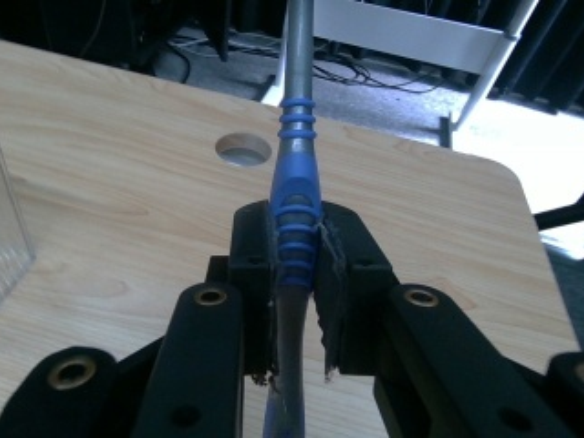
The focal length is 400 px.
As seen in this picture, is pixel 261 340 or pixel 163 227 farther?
pixel 163 227

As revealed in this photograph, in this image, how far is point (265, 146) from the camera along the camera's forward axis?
36.1 centimetres

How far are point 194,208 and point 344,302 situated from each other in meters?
0.224

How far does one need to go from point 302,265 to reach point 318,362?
5.64 inches

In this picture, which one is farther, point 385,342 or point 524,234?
point 524,234

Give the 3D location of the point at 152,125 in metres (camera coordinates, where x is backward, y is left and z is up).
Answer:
(-0.351, 0.127, 0.086)

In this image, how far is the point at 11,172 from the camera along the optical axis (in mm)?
279

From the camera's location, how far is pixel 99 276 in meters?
0.231

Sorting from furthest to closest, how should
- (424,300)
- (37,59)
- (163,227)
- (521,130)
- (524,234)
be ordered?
(521,130)
(37,59)
(524,234)
(163,227)
(424,300)

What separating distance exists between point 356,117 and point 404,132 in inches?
7.60

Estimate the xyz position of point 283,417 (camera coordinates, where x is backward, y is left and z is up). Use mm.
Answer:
(-99, 2, -49)

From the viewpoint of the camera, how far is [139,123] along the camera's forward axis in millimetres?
349

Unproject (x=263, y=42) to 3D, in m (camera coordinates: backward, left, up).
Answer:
(-1.996, 0.146, 0.891)

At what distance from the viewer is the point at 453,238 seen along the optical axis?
0.314 m

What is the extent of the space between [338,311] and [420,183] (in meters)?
0.301

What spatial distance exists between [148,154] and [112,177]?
0.040 m

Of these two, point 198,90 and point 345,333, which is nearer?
point 345,333

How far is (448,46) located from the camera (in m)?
1.485

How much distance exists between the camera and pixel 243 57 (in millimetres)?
1888

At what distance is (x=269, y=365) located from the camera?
7.9 cm

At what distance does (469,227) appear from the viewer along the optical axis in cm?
32.7

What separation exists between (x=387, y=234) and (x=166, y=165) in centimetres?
18.2

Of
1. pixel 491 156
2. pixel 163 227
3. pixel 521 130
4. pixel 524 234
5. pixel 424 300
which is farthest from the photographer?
pixel 521 130
